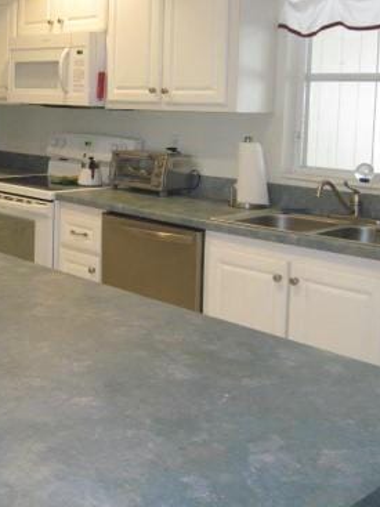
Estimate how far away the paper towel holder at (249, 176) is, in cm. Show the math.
Endpoints: (246, 136), (252, 208)
True size ≈ 34.7 cm
Apparent size = sqrt((252 - 246)^2 + (208 - 136)^2) = 72 px
Focal length ≈ 740 px
Depth = focal length * true size / apparent size = 740 * 34.7 / 72 = 356.6 cm
